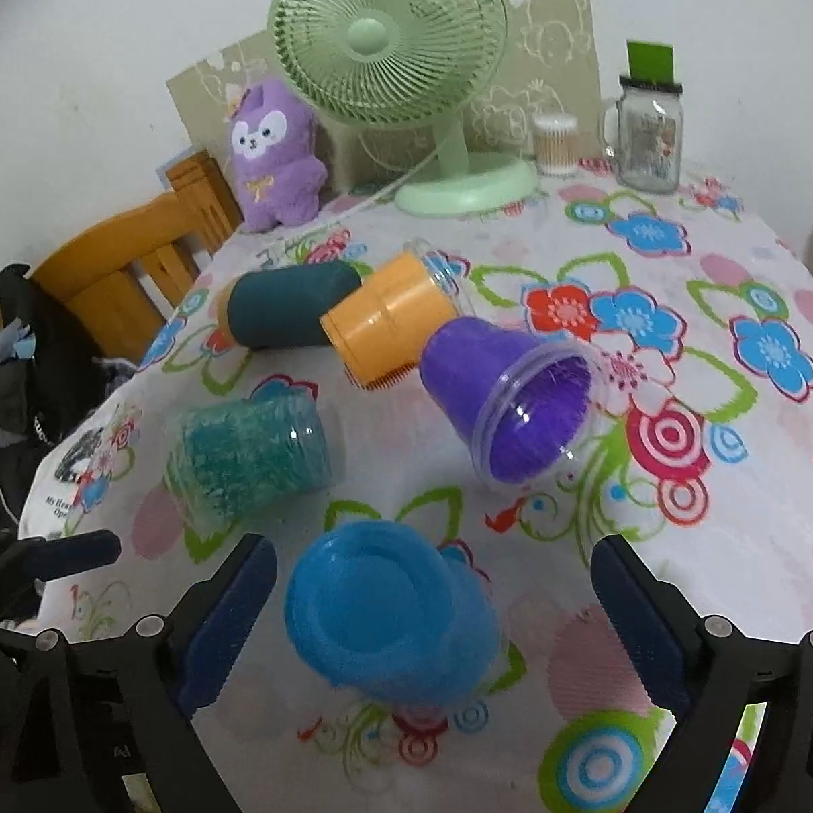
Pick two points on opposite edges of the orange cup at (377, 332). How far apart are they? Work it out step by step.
Physical size ≈ 7.2 cm
Edges: (343, 361), (438, 282)
Apparent size = sqrt((438 - 343)^2 + (361 - 282)^2) = 124 px
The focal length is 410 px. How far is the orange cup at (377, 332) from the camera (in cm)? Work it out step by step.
Distance = focal length * physical size / apparent size = 410 * 7.2 / 124 = 23.8 cm
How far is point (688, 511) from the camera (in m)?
0.179
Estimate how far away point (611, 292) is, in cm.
28.4
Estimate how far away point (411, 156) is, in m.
0.497
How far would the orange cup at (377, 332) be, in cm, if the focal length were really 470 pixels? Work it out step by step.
Distance = focal length * physical size / apparent size = 470 * 7.2 / 124 = 27.3 cm
